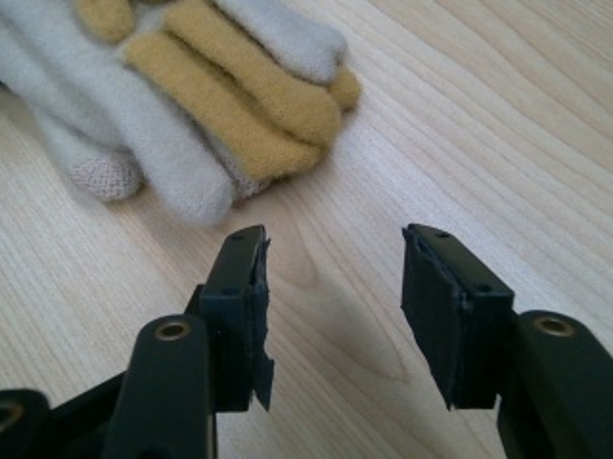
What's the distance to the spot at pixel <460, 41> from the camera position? 16.7 cm
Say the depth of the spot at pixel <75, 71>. 13.4 cm
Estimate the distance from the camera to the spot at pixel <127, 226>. 14.2 cm
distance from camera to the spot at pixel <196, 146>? 13.5 cm
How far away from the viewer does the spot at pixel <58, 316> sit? 13.3 cm
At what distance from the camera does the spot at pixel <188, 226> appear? 14.2 cm
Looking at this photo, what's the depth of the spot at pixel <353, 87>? 15.5 cm
